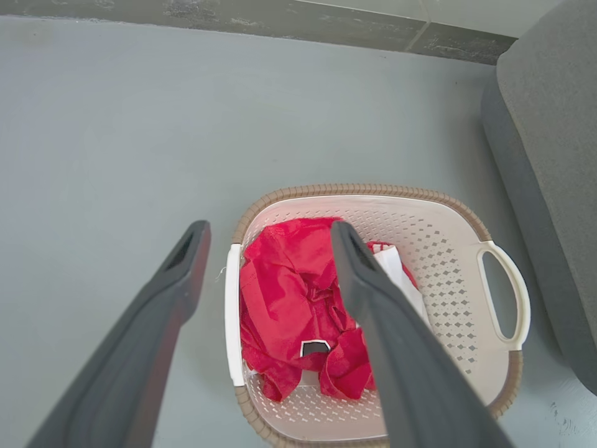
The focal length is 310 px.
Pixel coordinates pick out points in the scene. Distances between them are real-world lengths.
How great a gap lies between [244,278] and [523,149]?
0.447m

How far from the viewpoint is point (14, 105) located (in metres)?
0.363

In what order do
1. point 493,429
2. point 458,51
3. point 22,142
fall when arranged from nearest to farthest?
point 493,429 < point 22,142 < point 458,51

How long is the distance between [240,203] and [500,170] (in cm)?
42.9

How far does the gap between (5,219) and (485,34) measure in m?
0.854

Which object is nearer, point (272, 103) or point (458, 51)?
point (272, 103)

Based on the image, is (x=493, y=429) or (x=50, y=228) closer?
(x=493, y=429)

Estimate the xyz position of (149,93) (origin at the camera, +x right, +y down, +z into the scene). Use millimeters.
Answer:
(-226, -200, 430)

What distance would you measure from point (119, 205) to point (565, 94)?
0.595 meters

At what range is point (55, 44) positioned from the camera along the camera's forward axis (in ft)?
1.324

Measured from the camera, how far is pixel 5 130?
0.351 metres

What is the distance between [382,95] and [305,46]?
6.54 inches

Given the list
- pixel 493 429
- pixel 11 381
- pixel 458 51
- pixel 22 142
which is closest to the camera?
pixel 493 429

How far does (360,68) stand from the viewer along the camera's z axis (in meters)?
0.568

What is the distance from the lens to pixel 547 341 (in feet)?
1.667

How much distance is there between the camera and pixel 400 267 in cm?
38.5

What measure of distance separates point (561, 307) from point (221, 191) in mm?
491

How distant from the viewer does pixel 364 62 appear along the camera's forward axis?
57.6cm

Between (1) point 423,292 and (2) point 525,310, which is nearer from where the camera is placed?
(2) point 525,310

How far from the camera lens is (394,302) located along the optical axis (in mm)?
74

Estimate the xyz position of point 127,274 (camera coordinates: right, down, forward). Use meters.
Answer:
(-0.212, 0.063, 0.355)

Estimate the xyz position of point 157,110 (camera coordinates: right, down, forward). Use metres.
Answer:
(-0.211, -0.170, 0.426)

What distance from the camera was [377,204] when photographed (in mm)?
340
